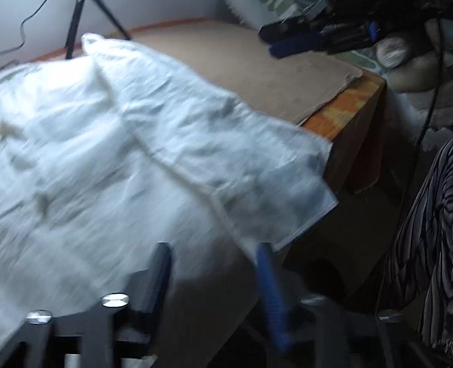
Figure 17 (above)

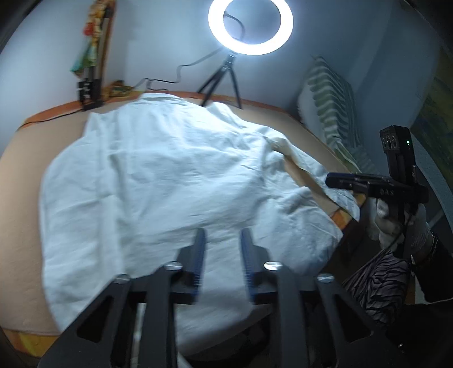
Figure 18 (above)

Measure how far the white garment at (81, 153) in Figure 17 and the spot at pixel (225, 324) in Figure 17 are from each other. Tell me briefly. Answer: Looks like 7.6 in.
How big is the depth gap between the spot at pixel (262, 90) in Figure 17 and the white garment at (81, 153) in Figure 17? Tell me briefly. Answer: That's about 6.0 in.
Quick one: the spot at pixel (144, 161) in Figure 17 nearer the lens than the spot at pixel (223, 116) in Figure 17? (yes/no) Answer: yes
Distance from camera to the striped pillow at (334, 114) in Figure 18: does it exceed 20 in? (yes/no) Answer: yes
